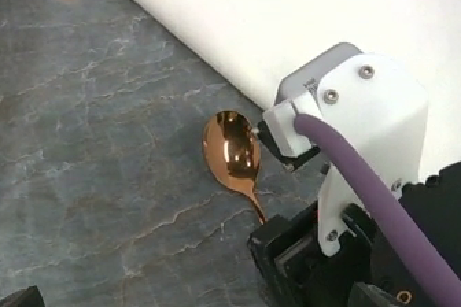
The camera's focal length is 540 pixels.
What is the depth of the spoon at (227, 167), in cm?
36.4
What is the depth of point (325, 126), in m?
0.187
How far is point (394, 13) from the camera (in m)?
0.416
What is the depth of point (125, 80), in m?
0.368
